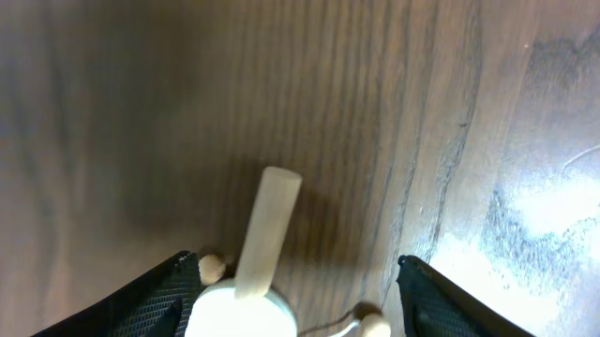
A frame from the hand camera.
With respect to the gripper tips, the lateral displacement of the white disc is 3.2 centimetres left.
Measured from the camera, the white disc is 13.6 centimetres away.
